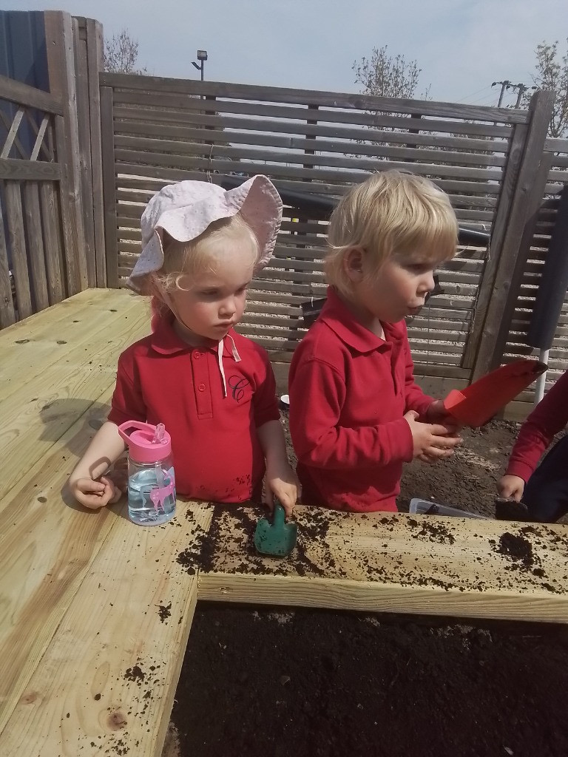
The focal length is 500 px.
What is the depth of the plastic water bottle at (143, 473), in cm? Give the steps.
Edge pixels: (142, 422), (154, 526)
Physical span ~ 28.5 cm
Span in the image = sqrt((154 - 142)**2 + (526 - 422)**2) = 105 px
Depth = focal length * physical span / span in the image = 500 * 28.5 / 105 = 135.7 cm
